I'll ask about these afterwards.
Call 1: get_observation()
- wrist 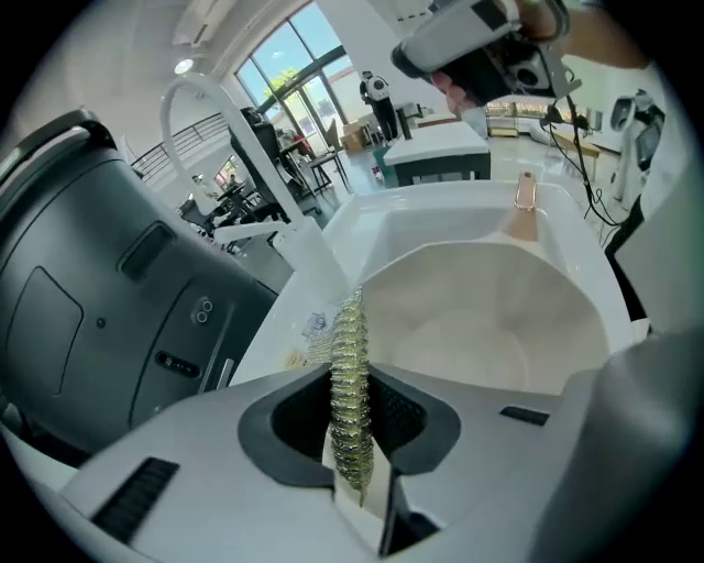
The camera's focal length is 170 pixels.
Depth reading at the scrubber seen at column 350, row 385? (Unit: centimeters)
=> 9.0 cm
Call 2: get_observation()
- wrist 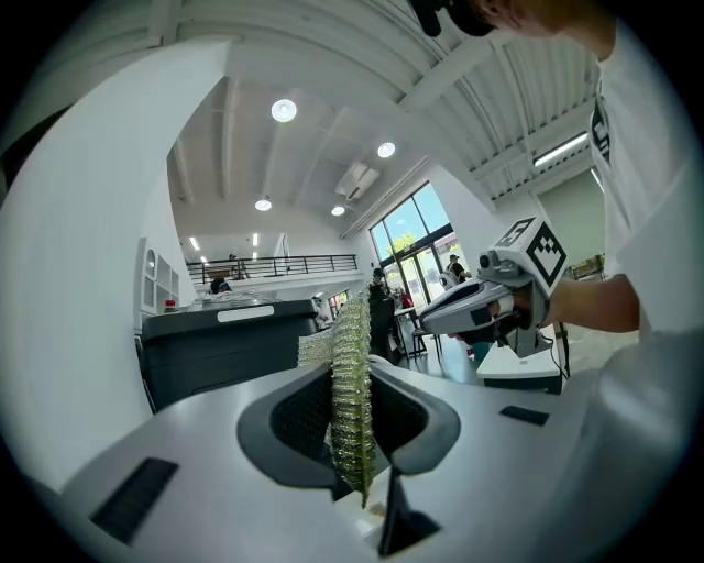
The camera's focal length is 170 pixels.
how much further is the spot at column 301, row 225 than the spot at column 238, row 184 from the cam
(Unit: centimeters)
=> 190.9 cm
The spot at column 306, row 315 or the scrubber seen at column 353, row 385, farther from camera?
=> the spot at column 306, row 315
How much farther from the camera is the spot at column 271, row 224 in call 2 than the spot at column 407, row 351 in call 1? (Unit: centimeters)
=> 515.1 cm
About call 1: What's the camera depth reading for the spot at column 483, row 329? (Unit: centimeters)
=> 19.2 cm
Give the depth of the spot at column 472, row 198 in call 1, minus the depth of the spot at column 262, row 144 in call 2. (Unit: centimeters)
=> -307.5 cm
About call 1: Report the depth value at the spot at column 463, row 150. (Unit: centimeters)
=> 41.6 cm
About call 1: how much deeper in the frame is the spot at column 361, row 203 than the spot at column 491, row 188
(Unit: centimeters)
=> 14.3 cm
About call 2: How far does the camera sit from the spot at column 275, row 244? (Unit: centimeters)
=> 565.3 cm
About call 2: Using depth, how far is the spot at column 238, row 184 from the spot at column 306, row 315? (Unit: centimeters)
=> 593.0 cm
